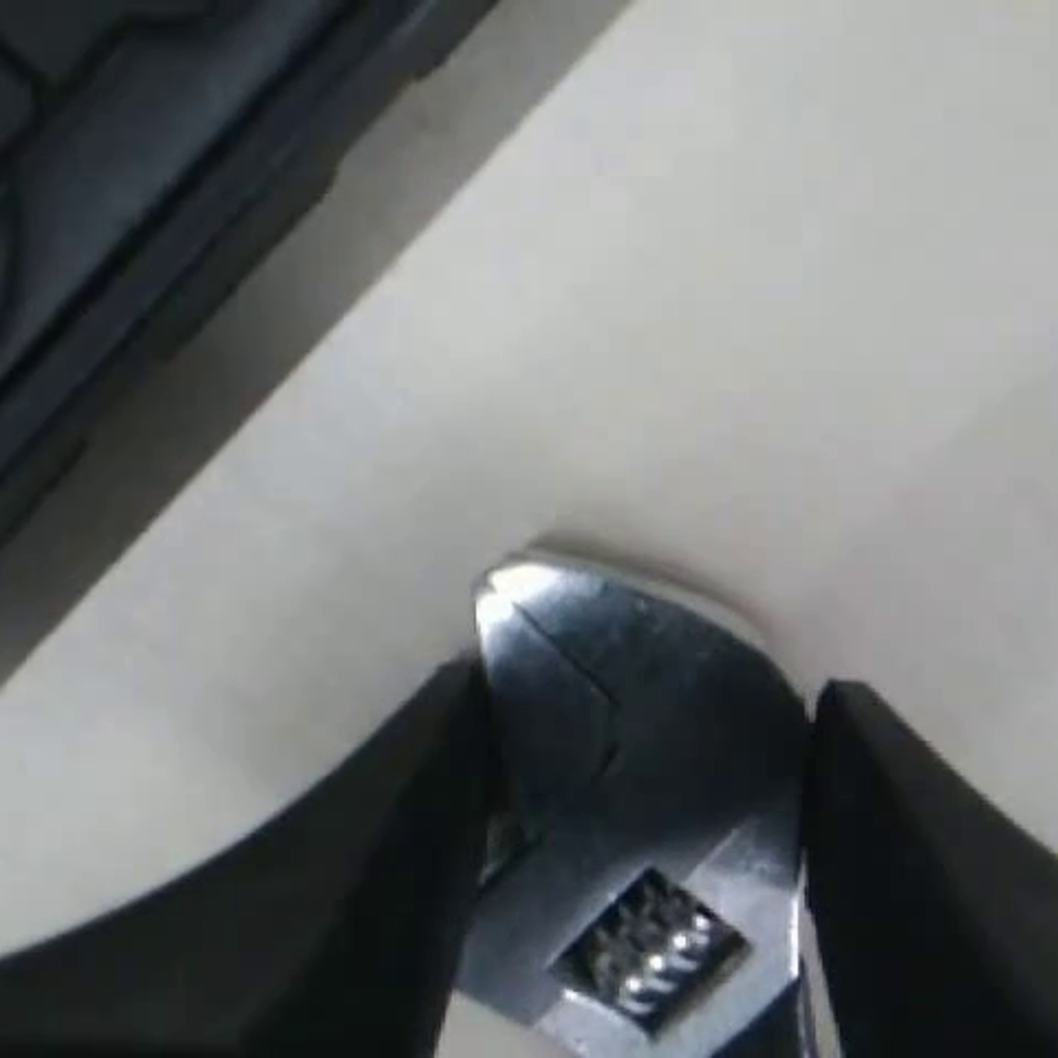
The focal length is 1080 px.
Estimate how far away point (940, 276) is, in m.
0.112
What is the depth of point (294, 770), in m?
0.117
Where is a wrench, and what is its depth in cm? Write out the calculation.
Location: (640, 741)
Edges: (496, 799), (799, 817)
Apparent span = √((799 − 496)² + (817 − 799)²) = 304 px
True span ≈ 3.2 cm
Depth = focal length × true span / apparent span = 1080 × 3.2 / 304 = 11.4 cm
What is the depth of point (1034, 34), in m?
0.108
